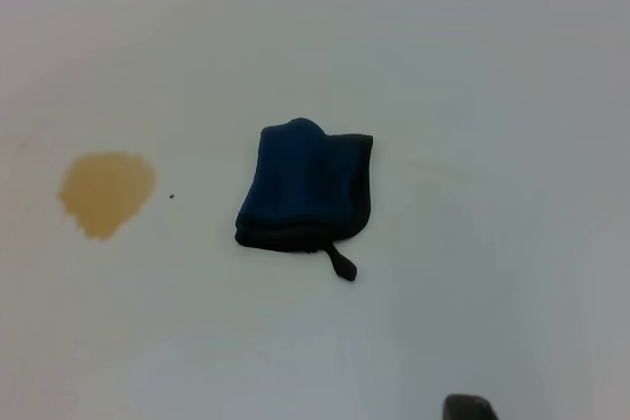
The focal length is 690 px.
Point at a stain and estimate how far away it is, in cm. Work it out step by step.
Location: (107, 186)
Endpoints: (74, 216), (140, 156)
Apparent size = √((140 - 74)² + (216 - 156)²) = 89 px
Real size ≈ 7.9 cm
Distance from the camera = focal length × real size / apparent size = 690 × 7.9 / 89 = 61.2 cm
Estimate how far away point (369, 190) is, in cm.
57.8
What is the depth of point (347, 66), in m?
0.66
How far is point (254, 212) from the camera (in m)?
0.56
